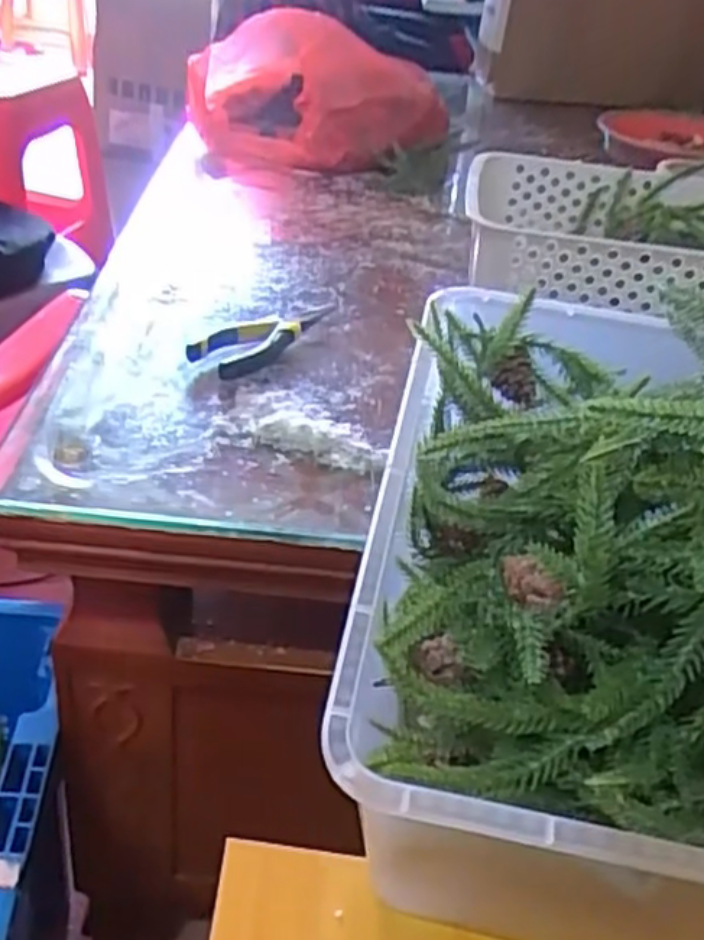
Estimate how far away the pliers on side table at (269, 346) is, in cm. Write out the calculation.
Opposite edges: (185, 354), (334, 309)
True size ≈ 12.6 cm
Size in pixels = √((334 - 185)² + (354 - 309)²) = 156 px
Focal length ≈ 930 px
Depth = focal length · true size / size in pixels = 930 · 12.6 / 156 = 75.1 cm
